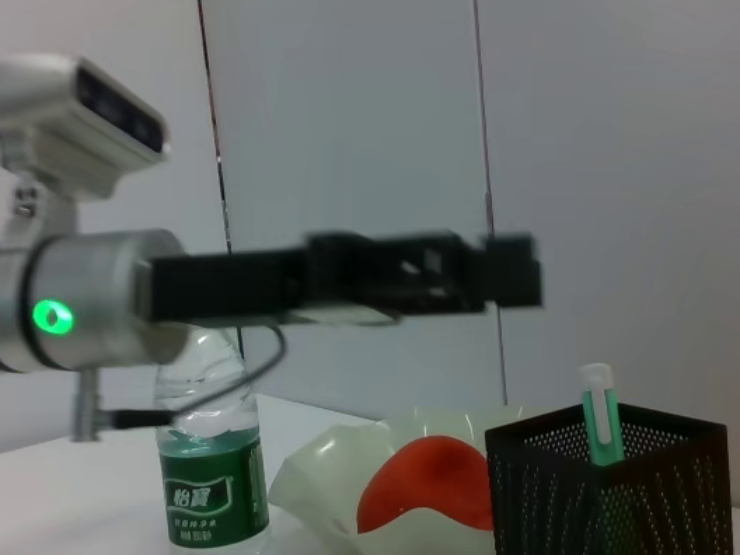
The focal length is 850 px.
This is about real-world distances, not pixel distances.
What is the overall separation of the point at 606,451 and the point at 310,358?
54.8cm

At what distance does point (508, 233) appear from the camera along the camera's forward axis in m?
0.666

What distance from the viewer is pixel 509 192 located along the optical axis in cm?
65.9

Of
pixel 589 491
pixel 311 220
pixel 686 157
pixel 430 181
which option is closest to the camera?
pixel 589 491

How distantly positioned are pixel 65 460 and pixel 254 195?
0.335m

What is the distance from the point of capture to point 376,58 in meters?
0.750

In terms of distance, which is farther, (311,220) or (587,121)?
(311,220)

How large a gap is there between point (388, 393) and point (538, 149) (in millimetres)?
288

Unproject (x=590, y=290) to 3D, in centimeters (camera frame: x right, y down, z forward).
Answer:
(15.9, 1.0, 61.5)

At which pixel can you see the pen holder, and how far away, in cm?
(604, 548), 32.0 cm

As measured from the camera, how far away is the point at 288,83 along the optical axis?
853 mm

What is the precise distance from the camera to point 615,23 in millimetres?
571

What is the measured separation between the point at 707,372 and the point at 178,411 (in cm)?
33.6

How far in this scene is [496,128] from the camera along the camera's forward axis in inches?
25.98

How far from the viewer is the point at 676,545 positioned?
334 mm

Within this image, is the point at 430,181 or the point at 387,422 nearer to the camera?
the point at 387,422

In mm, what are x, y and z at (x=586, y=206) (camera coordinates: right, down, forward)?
(154, -50, 607)

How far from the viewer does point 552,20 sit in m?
0.608
